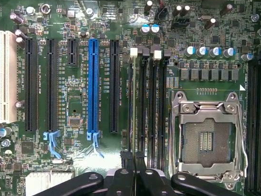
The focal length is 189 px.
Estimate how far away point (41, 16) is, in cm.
18.6
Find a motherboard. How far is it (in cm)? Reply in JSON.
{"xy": [73, 106], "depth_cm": 18.9}
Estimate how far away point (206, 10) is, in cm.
19.2
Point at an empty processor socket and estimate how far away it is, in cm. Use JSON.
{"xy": [207, 135], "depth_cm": 19.2}
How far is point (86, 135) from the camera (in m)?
0.190
